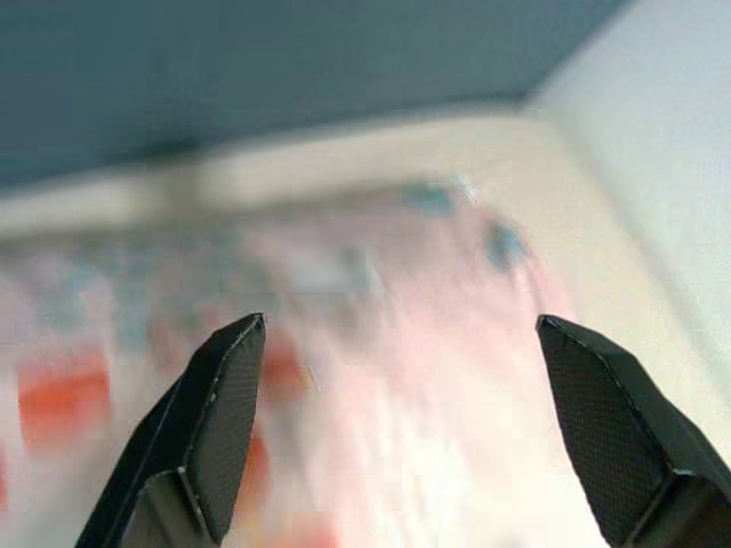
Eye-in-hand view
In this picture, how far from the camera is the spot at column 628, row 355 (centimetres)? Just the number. 8.8
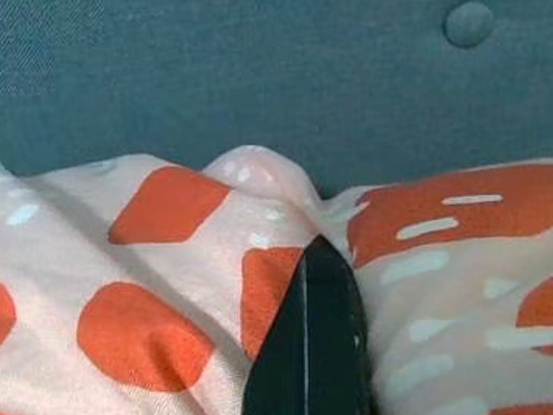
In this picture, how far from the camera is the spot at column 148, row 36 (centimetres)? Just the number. 28.3
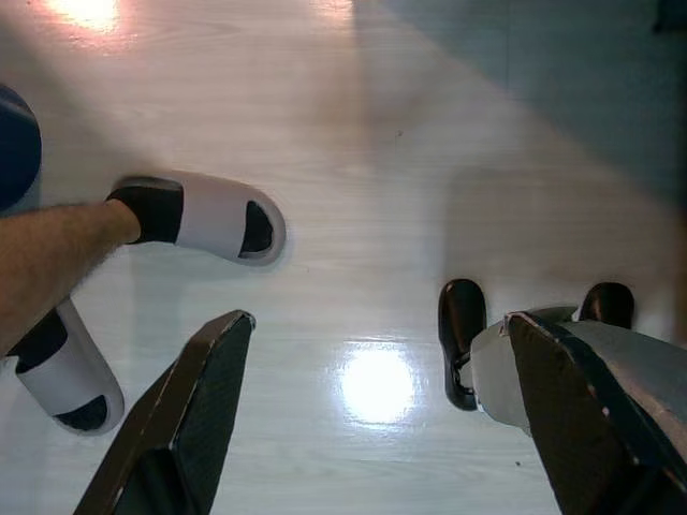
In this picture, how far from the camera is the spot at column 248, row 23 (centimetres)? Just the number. 64.4
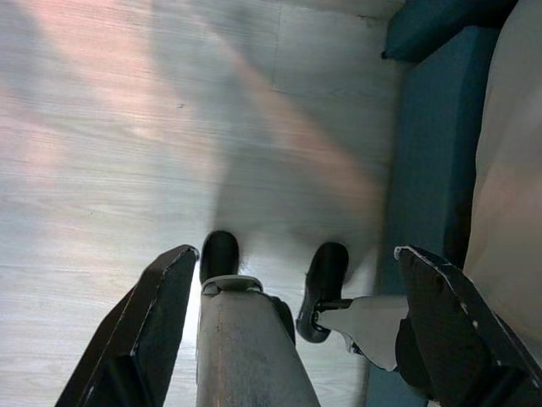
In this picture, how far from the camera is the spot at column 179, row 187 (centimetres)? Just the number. 62.4
